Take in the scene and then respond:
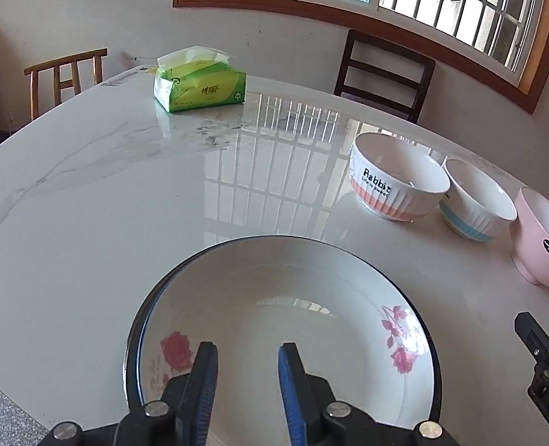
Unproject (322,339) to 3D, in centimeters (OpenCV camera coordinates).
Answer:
(3.2, 7.3, 18.3)

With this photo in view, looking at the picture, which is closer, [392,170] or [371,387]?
[371,387]

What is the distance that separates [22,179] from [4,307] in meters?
0.193

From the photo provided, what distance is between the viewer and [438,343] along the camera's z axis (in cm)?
21.0

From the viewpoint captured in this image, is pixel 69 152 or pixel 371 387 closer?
pixel 371 387

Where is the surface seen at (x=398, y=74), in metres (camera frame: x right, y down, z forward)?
(0.468, -0.572, 0.989)

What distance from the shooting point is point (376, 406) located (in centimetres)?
15.0

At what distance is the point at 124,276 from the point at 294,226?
0.153 m

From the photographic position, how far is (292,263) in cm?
20.4

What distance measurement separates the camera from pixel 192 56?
16.58 inches

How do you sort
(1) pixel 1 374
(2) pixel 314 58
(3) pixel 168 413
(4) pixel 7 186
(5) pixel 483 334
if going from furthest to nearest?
(2) pixel 314 58
(4) pixel 7 186
(5) pixel 483 334
(1) pixel 1 374
(3) pixel 168 413

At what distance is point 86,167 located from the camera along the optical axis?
306 millimetres

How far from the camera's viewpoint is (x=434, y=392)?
0.138 meters

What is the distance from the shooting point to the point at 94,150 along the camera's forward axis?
0.334 meters

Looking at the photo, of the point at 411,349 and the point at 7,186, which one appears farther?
the point at 7,186

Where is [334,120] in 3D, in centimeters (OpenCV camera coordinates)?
(10.4, -17.6, 49.7)

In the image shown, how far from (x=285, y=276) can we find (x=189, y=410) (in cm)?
13.8

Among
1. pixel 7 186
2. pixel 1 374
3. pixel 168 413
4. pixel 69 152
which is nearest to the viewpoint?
pixel 168 413

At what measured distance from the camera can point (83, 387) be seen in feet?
0.465

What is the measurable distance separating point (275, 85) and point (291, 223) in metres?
0.433

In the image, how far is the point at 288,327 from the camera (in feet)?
0.611

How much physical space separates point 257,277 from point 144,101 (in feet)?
1.379

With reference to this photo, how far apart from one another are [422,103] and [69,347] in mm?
1231
